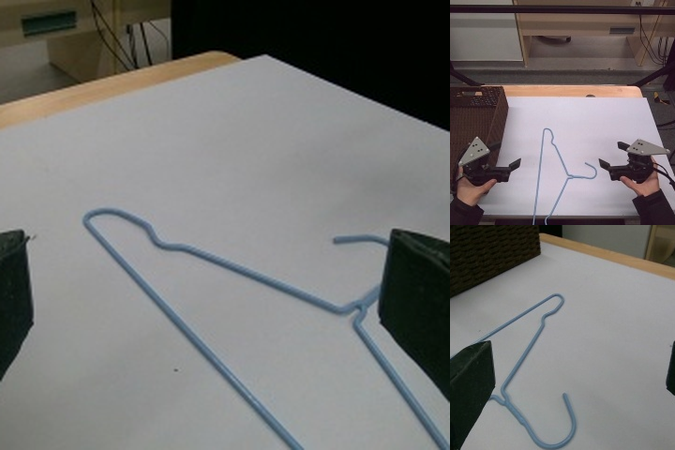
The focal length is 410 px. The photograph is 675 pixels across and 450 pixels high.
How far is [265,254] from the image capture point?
33.7 cm

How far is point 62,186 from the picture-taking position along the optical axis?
0.358 meters

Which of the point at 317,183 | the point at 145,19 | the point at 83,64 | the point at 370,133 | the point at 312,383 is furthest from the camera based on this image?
the point at 83,64

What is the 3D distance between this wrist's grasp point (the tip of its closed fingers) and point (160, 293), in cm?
18.5

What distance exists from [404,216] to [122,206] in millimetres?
260

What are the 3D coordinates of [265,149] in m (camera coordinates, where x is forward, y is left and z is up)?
(0.460, -0.042, 0.084)

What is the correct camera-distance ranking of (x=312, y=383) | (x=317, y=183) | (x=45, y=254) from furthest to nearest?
(x=317, y=183), (x=45, y=254), (x=312, y=383)

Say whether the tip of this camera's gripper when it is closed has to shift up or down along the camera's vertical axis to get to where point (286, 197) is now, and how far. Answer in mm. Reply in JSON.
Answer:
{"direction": "up", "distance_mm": 33}

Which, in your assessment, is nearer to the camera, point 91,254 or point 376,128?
point 91,254

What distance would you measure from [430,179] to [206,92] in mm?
283

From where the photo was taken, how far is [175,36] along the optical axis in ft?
4.658

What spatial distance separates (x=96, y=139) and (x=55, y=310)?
0.221 m

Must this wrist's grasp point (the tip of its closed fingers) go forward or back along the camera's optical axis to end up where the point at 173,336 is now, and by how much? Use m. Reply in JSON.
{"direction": "forward", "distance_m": 0.152}

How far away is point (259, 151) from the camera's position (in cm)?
45.6

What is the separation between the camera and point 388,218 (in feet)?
1.308

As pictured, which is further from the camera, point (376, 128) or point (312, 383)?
point (376, 128)

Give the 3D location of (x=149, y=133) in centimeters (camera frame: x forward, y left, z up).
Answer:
(44.7, 8.5, 10.1)

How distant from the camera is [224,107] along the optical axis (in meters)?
0.522

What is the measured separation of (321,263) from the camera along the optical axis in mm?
341

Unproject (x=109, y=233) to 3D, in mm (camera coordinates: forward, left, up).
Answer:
(325, 95, -7)

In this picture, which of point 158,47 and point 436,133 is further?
point 158,47

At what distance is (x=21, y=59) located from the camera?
1841 mm

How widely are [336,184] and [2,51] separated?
2.053 m

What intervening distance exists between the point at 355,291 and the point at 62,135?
0.322 meters

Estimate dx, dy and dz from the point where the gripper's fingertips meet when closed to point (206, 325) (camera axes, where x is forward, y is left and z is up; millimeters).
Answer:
(163, 5, -60)

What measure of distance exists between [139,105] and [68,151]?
12.9 centimetres

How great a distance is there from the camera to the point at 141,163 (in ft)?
1.321
